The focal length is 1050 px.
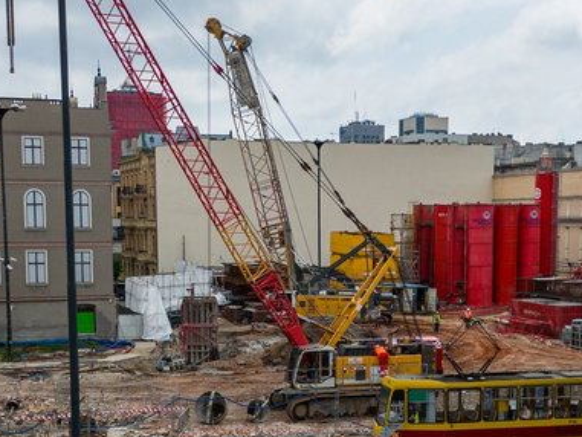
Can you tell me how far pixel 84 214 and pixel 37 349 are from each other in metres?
7.83

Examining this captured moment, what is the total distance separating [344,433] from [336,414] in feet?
9.83

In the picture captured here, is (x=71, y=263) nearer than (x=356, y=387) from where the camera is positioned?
Yes

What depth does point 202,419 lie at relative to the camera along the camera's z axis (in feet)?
119

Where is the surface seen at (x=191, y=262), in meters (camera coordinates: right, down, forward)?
(-7.32, 3.26, 77.85)

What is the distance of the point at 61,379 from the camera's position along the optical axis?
44.8 m

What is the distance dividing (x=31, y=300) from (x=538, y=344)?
88.9ft

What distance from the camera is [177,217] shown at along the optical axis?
7815 cm

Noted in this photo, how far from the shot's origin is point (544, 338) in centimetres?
5669

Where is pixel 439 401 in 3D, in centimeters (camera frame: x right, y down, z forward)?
(433, 533, 3040)

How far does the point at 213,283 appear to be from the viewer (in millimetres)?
68752

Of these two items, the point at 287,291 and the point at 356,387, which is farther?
the point at 287,291

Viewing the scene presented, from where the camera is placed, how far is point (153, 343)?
57.8 m

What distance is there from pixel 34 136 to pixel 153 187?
21.5 meters

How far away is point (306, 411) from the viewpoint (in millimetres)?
37491

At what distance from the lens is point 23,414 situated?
36.4 m

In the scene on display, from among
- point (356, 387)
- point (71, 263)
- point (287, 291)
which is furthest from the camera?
point (287, 291)

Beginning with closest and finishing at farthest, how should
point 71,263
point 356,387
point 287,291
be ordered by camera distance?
point 71,263
point 356,387
point 287,291

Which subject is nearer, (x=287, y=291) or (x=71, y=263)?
(x=71, y=263)

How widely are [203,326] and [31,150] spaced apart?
15250 mm

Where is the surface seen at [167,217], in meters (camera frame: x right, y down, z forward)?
(-9.09, 0.02, 77.90)

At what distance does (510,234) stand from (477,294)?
4.75m

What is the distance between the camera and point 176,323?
62.1m
